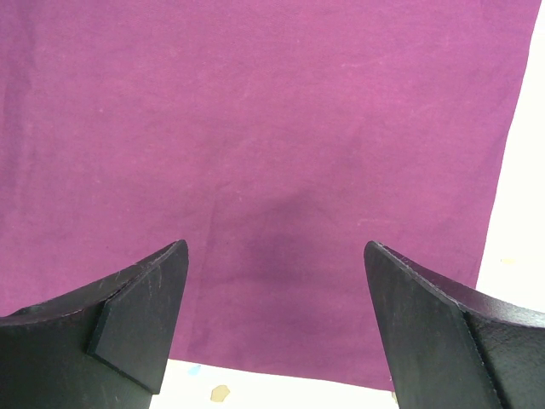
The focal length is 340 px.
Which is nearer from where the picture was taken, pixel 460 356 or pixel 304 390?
pixel 460 356

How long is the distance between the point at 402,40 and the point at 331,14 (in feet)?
0.15

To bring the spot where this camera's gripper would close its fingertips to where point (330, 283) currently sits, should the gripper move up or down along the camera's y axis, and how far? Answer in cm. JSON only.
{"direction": "down", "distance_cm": 3.1}

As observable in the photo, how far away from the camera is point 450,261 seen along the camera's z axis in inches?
8.73

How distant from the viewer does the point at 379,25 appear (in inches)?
8.08

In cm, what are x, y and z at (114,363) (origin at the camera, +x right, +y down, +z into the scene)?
(-4.1, 3.8, 8.2)

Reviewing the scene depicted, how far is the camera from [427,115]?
21.1cm

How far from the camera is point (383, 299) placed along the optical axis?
0.407ft

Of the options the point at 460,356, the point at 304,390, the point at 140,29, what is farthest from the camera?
the point at 304,390

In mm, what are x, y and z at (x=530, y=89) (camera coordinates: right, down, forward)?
(161, -77, 212)

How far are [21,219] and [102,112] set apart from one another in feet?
0.29

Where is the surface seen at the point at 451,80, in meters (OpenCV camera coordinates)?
(0.109, -0.082, 0.209)

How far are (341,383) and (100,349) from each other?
0.644ft

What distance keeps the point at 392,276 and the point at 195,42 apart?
0.18 metres

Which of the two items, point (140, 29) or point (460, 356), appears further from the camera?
point (140, 29)

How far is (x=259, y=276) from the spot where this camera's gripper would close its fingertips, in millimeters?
77

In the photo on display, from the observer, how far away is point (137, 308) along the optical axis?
9.5 cm

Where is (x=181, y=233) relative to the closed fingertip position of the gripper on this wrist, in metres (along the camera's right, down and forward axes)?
(-0.062, -0.002, 0.068)

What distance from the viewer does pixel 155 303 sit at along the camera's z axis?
109mm

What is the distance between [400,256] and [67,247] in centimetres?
20.7

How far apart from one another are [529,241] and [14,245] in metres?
0.34

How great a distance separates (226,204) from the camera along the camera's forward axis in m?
0.22

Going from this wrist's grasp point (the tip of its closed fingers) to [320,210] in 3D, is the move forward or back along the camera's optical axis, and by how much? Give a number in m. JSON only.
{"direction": "forward", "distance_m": 0.068}

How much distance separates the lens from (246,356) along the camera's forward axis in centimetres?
22.7

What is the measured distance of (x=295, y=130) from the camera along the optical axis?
0.21 m

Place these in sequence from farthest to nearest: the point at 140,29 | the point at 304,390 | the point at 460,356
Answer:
1. the point at 304,390
2. the point at 140,29
3. the point at 460,356

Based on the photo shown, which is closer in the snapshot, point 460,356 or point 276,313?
point 460,356
